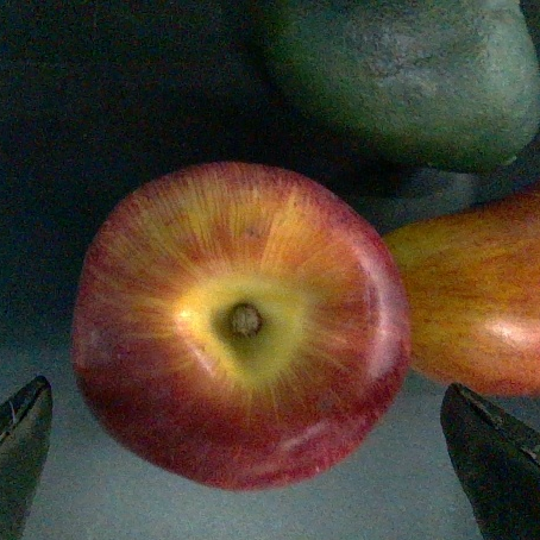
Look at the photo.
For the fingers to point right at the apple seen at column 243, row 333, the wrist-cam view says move up.
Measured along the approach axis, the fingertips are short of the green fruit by 2 in.
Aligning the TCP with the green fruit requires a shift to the right.
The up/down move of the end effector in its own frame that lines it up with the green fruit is 2 in up.
